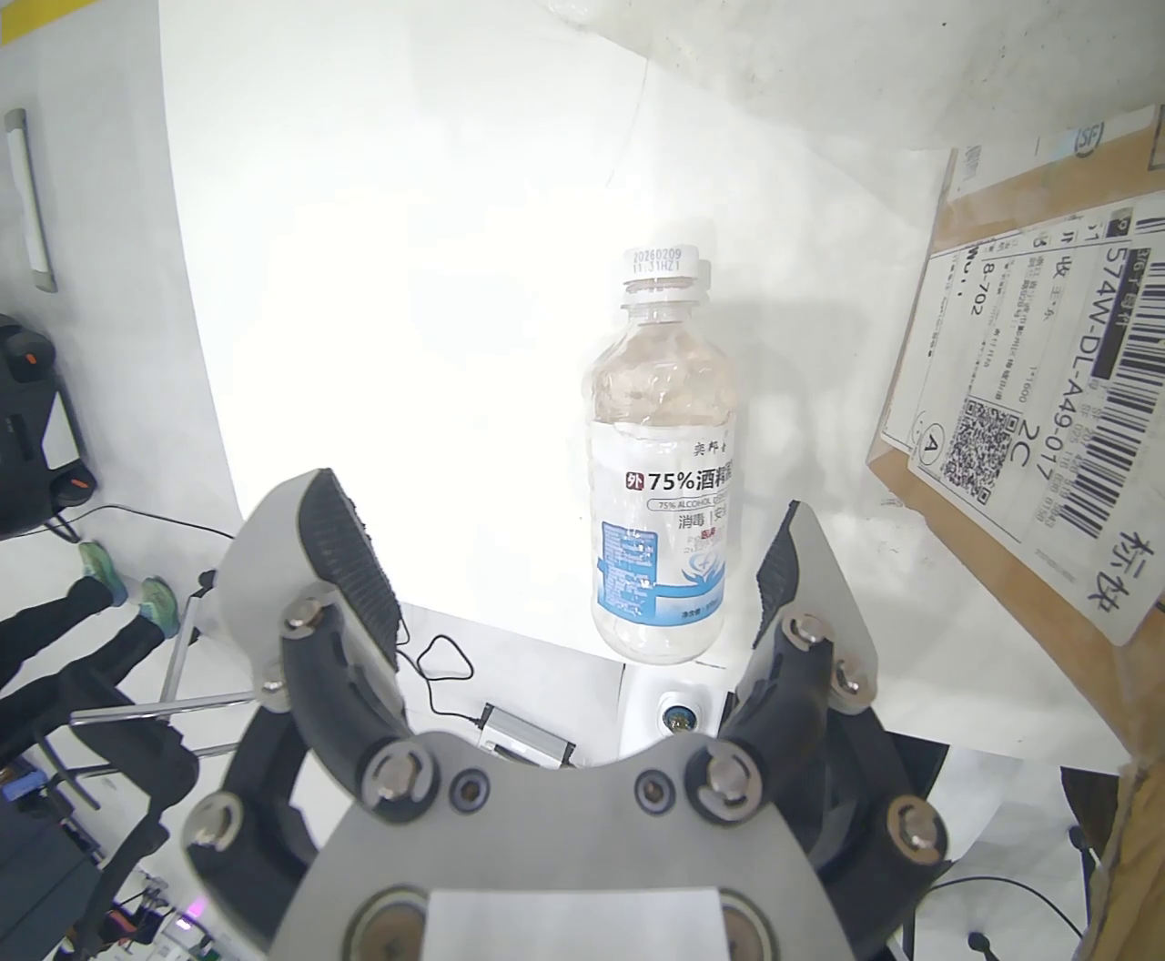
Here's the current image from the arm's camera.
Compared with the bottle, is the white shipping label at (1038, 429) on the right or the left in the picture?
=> Right.
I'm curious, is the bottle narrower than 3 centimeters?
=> No.
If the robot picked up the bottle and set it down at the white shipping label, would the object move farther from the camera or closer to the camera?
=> Closer.
